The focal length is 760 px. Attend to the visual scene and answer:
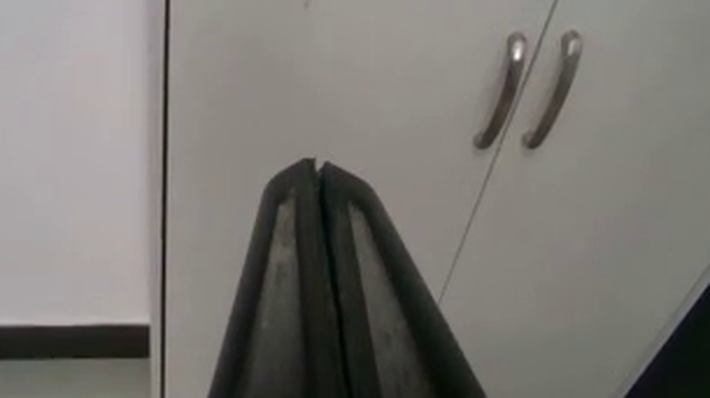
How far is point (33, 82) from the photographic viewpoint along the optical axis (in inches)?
27.56

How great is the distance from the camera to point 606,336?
713 mm

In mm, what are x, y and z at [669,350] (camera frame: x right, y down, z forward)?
(357, 175, 926)

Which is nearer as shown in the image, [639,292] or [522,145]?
[522,145]

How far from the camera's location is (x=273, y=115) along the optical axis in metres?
0.46

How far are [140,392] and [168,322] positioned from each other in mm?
435

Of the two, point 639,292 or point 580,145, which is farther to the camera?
point 639,292

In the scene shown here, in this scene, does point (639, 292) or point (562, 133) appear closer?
point (562, 133)

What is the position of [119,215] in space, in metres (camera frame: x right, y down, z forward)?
(-0.264, 0.018, 0.827)

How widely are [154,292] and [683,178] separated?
0.39 meters

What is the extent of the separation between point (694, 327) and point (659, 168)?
1.262ft

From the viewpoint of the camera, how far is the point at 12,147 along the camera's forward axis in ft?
2.43

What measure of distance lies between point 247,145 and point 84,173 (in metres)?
0.38

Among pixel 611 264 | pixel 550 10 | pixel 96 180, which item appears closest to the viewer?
pixel 550 10

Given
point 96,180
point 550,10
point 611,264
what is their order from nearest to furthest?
point 550,10 → point 611,264 → point 96,180

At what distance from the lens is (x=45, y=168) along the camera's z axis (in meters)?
0.77

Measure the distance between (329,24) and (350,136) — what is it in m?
0.08

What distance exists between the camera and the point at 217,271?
1.765 ft

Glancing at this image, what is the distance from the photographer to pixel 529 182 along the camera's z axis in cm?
55.6

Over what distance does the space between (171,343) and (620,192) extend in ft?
1.16

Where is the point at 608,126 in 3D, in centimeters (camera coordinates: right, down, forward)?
(16.6, -4.8, 53.6)

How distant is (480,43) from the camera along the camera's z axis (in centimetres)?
46.3

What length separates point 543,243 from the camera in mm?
605
